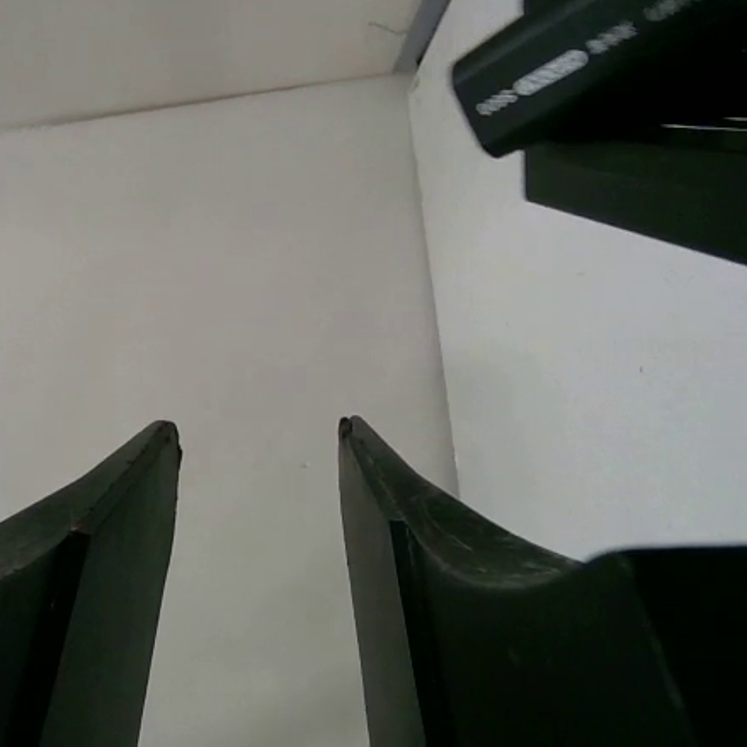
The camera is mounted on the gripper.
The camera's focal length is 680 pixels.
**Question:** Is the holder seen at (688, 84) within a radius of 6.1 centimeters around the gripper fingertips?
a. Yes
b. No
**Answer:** b.

